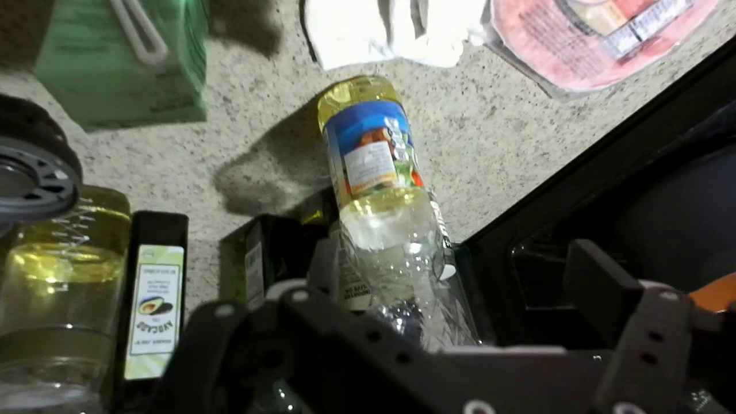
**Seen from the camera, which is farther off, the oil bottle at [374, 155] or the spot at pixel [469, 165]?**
the spot at pixel [469, 165]

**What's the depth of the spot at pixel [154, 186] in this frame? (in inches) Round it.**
17in

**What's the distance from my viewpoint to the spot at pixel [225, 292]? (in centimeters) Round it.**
50cm

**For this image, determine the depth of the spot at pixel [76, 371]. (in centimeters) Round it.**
33cm

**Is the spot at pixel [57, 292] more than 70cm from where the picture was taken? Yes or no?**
no

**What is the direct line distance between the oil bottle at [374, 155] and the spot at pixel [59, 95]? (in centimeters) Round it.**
19cm

